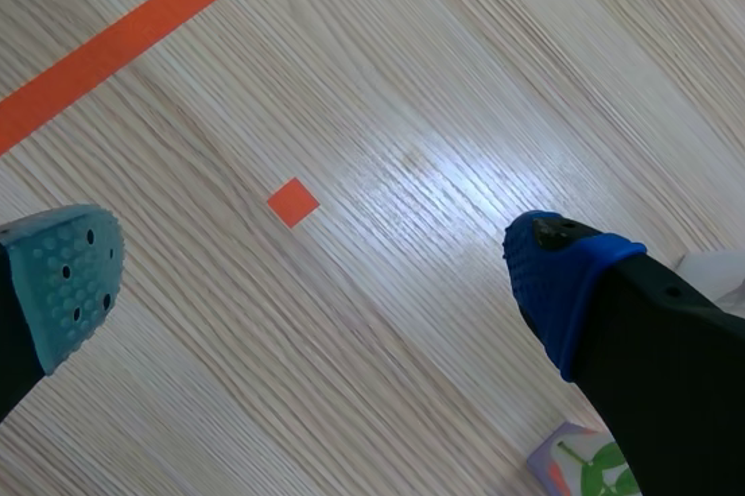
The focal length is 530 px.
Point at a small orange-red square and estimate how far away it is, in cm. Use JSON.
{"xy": [293, 202], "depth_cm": 27.0}
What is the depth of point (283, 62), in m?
0.280
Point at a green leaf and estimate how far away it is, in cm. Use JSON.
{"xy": [592, 476], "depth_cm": 24.1}
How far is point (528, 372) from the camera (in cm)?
29.0
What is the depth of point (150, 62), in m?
0.262
